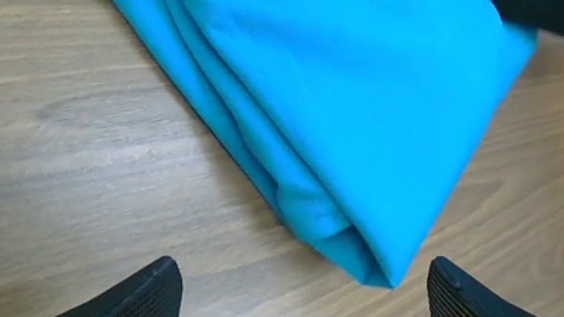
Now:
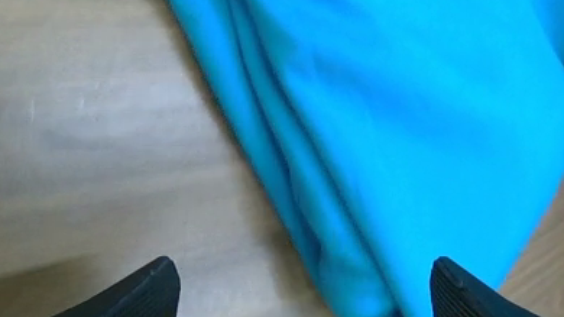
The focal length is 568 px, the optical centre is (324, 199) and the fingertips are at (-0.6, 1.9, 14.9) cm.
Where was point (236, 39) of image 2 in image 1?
[167, 11]
